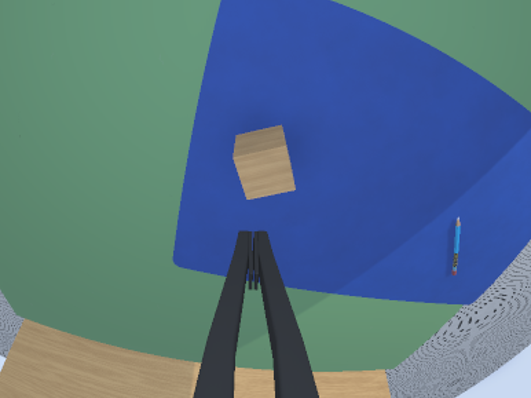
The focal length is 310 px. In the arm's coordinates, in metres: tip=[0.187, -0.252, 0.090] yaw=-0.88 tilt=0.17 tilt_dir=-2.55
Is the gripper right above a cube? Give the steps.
Cube: at (263, 163)
Where the gripper would land: (254, 161)
Gap right in the image ~ 0.009 m
Gap up in the image ~ -0.001 m
Image right, in the arm's axes = (cos(yaw), sin(yaw)) = (cos(-0.88), sin(-0.88)) = (0.637, -0.771)
Image up, in the arm's axes = (-sin(yaw), cos(yaw)) = (0.771, 0.637)
Move = gap right * image right + gap up * image up = 0.009 * (0.637, -0.771) + (-0.001) * (0.771, 0.637) = (0.005, -0.008) m
Goal = tip + move = (0.187, -0.252) + (0.005, -0.008) = (0.192, -0.260) m
Distance to move = sqrt(0.005**2 + (-0.008)**2) = 0.009 m
Lined up (within 0.02 m)? 0.009 < 0.02, so yes
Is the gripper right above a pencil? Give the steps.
Pencil: at (456, 247)
Where the gripper would land: (254, 161)
Gap right in the image ~ 0.311 m
Gap up in the image ~ -0.144 m
Image right, in the arm's axes = (cos(yaw), sin(yaw)) = (cos(-0.88), sin(-0.88)) = (0.637, -0.771)
Image up, in the arm's axes = (-sin(yaw), cos(yaw)) = (0.771, 0.637)
Move = gap right * image right + gap up * image up = 0.311 * (0.637, -0.771) + (-0.144) * (0.771, 0.637) = (0.087, -0.332) m
Goal = tip + move = (0.187, -0.252) + (0.087, -0.332) = (0.274, -0.584) m
Distance to move = sqrt(0.087**2 + (-0.332)**2) = 0.343 m
Lined up (within 0.02 m)? 0.343 >= 0.02, so no
